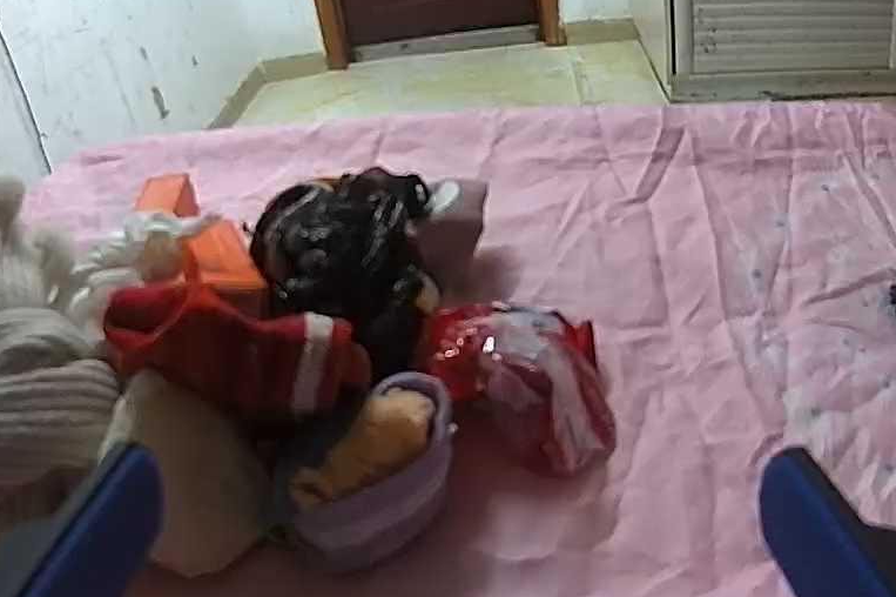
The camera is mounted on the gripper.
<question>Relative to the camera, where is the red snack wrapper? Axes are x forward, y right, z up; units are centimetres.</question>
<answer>(20.3, 2.0, -3.7)</answer>
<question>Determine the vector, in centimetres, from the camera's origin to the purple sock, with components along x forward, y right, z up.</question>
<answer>(17.7, -2.0, -6.0)</answer>
